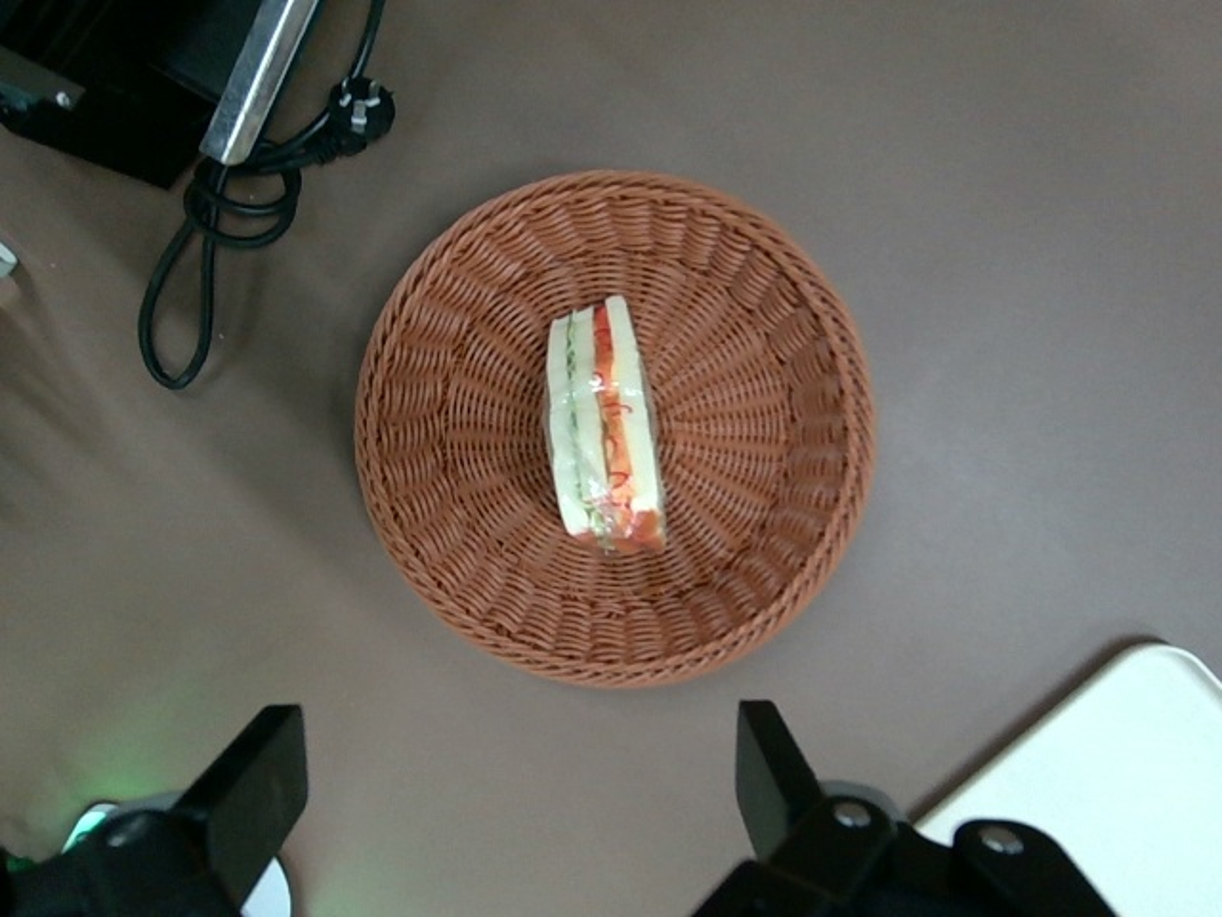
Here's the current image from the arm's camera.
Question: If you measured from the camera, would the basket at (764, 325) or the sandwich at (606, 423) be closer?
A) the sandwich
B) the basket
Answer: A)

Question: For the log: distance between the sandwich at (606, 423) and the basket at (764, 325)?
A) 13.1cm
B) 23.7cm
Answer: A)

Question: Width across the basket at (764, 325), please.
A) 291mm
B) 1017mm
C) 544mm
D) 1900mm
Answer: A)

